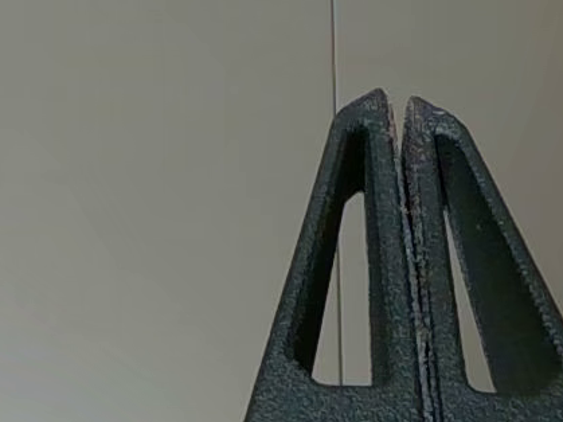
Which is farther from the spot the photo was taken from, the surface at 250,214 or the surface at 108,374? The surface at 108,374.
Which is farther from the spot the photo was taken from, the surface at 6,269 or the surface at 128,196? The surface at 6,269.
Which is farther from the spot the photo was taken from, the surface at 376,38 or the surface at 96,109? The surface at 96,109.
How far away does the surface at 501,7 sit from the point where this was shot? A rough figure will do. Approx. 28cm.
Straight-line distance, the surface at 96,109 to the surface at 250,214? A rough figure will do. Approx. 8cm.
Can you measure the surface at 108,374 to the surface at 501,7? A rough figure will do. Approx. 34cm.
